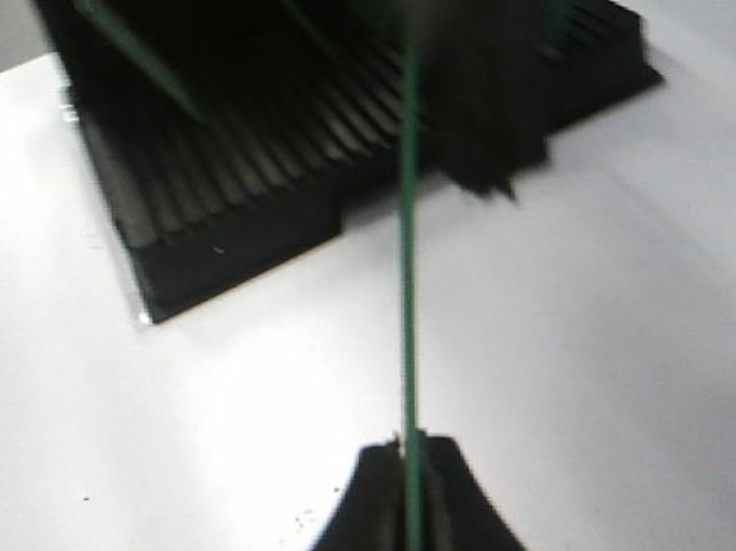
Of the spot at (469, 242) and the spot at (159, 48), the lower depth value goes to the spot at (469, 242).
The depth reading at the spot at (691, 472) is 0.281 metres.
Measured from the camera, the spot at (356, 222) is 0.388 metres away.
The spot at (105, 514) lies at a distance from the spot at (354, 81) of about 0.224 metres.
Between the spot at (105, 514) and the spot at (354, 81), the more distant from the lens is the spot at (354, 81).
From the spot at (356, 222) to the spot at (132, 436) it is 0.136 metres.
